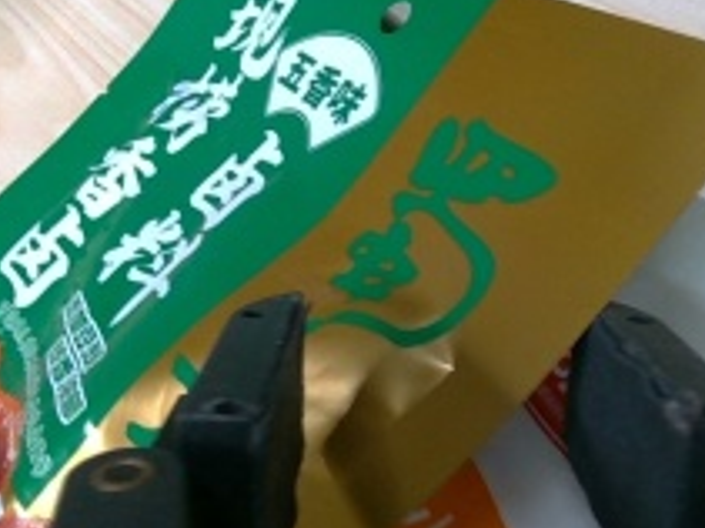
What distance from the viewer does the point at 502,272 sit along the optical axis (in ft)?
0.355

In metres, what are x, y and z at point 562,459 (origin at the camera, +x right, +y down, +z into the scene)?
(0.028, 0.026, 0.094)

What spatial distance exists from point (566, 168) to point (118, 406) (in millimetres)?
89

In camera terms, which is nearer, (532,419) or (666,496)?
(666,496)

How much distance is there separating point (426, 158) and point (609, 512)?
0.221 feet

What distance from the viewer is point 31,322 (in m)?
0.173

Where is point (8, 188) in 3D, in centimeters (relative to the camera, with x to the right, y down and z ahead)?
(-9.5, -2.1, 20.4)

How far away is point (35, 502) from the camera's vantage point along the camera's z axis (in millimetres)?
133

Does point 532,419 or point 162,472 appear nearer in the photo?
point 162,472

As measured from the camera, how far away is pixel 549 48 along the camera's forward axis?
4.70 inches

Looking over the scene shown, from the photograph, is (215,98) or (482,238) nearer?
(482,238)

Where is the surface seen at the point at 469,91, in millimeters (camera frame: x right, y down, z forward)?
(20, -30, 127)

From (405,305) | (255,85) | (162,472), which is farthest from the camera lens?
(255,85)

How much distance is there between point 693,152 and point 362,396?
2.19 inches

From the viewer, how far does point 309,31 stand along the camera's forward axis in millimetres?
167

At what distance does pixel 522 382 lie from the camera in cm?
8.4

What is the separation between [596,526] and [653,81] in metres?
0.063

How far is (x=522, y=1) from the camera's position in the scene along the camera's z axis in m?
0.128

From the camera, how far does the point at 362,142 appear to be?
0.140 m

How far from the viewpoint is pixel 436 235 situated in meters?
0.108

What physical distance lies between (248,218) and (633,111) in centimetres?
7.6

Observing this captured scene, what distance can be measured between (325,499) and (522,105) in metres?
0.069

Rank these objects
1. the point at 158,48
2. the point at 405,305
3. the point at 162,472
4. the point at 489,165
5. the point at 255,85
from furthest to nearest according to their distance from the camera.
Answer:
the point at 158,48 > the point at 255,85 > the point at 489,165 > the point at 405,305 > the point at 162,472
